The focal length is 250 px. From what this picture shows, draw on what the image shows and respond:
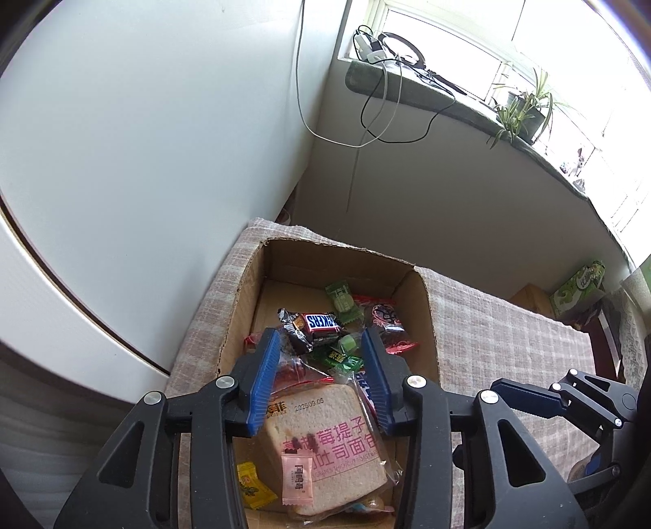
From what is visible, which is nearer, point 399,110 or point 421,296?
point 421,296

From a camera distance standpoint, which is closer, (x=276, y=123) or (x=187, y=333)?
(x=187, y=333)

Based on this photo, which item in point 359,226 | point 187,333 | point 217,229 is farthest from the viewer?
point 359,226

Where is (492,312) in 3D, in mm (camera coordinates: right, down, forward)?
(265, 65, 317)

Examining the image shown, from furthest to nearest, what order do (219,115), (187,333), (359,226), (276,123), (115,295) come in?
(359,226) > (276,123) > (187,333) > (219,115) > (115,295)

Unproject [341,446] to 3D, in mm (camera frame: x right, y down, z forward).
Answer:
(15, 129, 150)

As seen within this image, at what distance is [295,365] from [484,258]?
811 mm

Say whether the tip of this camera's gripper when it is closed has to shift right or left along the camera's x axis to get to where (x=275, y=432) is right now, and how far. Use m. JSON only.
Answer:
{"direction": "left", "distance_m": 0.033}

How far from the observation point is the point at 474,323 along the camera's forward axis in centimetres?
29.8

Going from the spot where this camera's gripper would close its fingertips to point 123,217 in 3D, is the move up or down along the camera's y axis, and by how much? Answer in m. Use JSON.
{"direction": "up", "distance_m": 0.065}

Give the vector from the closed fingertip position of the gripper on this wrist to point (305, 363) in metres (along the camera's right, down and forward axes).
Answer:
(-0.011, 0.039, 0.058)

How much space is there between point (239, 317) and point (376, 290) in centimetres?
15.5

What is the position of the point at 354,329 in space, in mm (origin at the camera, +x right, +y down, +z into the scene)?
(36, 62, 257)

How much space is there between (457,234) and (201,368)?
75.7 centimetres

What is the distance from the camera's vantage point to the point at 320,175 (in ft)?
2.210

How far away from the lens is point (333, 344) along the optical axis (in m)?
0.221

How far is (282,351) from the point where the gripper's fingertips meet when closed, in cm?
7.3

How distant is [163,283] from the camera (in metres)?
0.177

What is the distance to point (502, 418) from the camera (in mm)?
51

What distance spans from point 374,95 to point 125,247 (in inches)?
22.54

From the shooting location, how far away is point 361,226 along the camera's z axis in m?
0.761

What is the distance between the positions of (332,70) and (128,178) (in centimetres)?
54.8

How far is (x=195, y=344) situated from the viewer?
221mm

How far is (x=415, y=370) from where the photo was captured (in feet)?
0.692

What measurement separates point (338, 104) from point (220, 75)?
45.8 cm

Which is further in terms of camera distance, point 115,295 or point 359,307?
point 359,307

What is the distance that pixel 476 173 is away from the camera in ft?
1.753
